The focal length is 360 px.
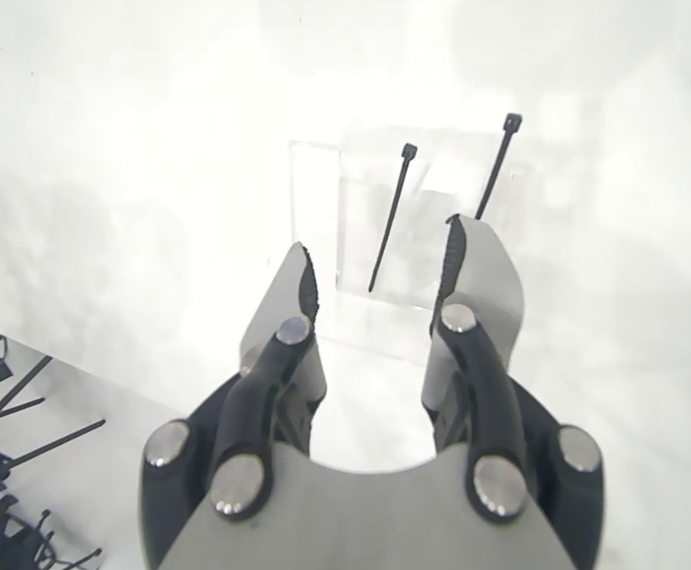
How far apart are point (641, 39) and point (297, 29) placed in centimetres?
13.7

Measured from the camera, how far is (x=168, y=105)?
0.20 meters

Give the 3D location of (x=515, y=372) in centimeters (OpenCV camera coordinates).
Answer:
(9.5, 4.7, 18.1)

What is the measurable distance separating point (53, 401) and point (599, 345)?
2946 millimetres

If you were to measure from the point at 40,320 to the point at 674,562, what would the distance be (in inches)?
21.27

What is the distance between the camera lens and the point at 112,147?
0.761ft

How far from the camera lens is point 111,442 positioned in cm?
230.9

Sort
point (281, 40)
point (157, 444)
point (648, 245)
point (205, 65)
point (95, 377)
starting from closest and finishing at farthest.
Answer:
1. point (157, 444)
2. point (648, 245)
3. point (281, 40)
4. point (205, 65)
5. point (95, 377)

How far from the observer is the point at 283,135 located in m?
0.18

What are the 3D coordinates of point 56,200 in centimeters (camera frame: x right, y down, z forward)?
(-22.1, -6.7, 28.1)

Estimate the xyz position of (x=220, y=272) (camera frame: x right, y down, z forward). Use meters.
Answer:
(-0.082, -0.009, 0.242)

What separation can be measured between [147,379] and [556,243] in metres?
0.35

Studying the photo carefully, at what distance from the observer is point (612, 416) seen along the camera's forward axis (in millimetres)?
169

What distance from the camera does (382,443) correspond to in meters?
0.25

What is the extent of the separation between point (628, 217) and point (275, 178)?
6.71 inches

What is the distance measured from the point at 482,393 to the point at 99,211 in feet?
0.98

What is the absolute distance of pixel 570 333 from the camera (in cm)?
15.9

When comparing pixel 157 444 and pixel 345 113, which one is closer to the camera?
pixel 157 444

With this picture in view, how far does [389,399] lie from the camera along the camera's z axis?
22.8cm

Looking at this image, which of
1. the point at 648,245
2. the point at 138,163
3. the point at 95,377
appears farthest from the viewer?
the point at 95,377

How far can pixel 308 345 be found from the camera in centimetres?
7.6

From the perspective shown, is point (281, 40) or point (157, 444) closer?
point (157, 444)

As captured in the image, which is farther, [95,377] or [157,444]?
[95,377]
